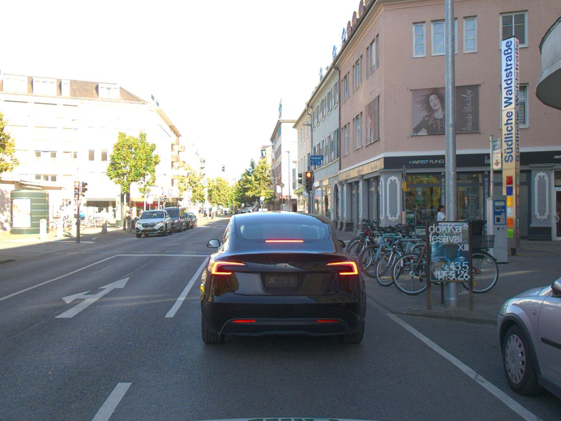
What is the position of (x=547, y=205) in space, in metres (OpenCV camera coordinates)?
(11.76, -0.22, 25.47)

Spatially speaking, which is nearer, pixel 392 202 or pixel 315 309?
pixel 315 309

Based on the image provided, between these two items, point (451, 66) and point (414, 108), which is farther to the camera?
point (414, 108)

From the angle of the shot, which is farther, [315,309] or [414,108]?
[414,108]

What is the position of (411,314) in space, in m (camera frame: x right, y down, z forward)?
(1.92, 1.45, 8.40)

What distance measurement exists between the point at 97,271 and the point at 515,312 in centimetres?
1137

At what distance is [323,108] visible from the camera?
48.2 meters

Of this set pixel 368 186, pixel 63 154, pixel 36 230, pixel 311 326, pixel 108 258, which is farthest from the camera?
pixel 63 154

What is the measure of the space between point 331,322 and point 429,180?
93.0 ft

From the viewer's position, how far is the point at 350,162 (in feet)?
119

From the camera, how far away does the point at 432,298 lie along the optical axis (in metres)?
8.59

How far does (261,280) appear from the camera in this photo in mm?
5690

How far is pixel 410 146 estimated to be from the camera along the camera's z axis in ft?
89.4

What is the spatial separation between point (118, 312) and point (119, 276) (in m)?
4.47

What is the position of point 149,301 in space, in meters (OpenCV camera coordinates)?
(-2.17, 1.43, 9.38)

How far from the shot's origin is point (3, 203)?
41.0 metres

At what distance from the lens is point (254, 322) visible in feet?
18.6

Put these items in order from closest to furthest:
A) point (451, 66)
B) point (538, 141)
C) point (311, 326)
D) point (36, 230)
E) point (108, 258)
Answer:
point (311, 326) < point (451, 66) < point (108, 258) < point (538, 141) < point (36, 230)

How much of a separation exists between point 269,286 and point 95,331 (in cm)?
265

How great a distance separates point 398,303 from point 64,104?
257 feet

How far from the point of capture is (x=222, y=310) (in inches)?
230

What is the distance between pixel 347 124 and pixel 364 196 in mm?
6347

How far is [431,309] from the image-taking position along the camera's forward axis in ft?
27.8
